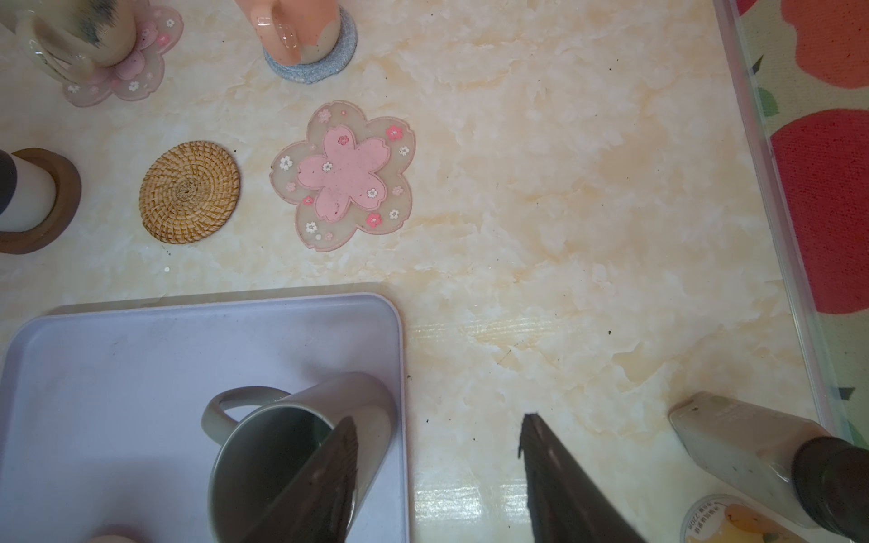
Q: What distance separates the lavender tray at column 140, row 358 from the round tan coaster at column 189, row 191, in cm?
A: 15.9 centimeters
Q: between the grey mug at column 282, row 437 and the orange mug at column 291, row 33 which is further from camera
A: the orange mug
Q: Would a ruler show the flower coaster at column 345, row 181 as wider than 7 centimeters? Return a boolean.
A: true
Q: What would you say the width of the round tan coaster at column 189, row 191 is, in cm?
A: 11.1 centimeters
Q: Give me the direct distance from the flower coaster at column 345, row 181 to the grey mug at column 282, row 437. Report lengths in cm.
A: 21.7 centimeters
